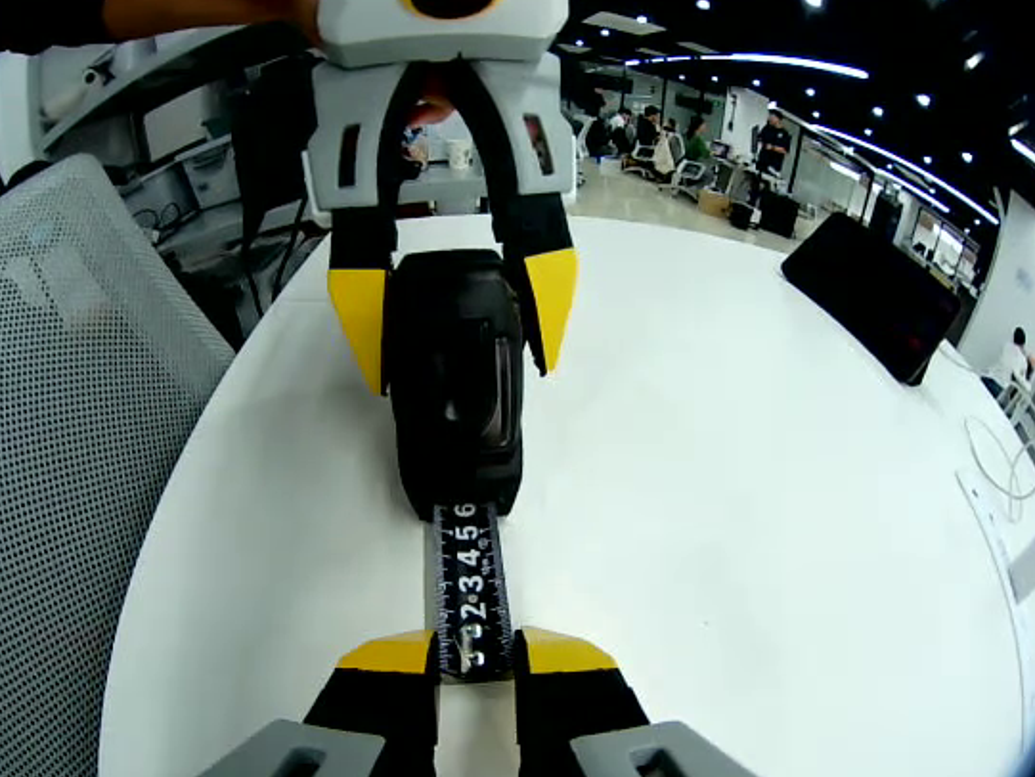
How wide does the hand have to open to take the tape measure in cm? Just the number. 2
